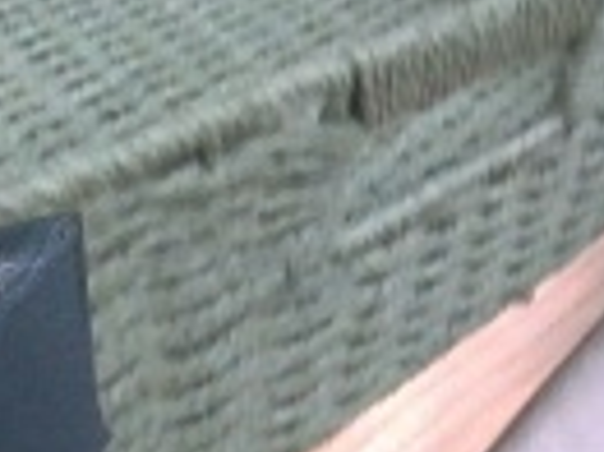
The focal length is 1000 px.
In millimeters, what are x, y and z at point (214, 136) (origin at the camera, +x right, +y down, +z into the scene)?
(-14, -14, 163)

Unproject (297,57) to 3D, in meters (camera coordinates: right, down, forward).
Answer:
(-0.001, -0.064, 0.386)

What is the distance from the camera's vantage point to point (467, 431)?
0.272 metres

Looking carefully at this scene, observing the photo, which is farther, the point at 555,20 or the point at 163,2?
the point at 163,2

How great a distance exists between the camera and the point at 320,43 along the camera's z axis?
1.299 feet

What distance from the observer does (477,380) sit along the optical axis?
0.286 metres

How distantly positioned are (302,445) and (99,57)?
0.582 ft

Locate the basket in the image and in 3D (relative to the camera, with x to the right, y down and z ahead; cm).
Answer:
(85, 43), at (-7.8, -6.6, 37.1)

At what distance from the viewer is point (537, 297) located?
31.4cm

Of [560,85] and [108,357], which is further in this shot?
[560,85]

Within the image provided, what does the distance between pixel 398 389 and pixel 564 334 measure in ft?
0.200

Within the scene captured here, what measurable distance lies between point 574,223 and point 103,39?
7.26 inches

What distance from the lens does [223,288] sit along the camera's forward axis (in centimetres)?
19.0

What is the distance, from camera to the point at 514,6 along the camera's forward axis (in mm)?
207

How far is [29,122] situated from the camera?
1.104 feet

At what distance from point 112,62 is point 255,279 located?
19.2cm

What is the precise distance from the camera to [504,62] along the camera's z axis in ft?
0.711
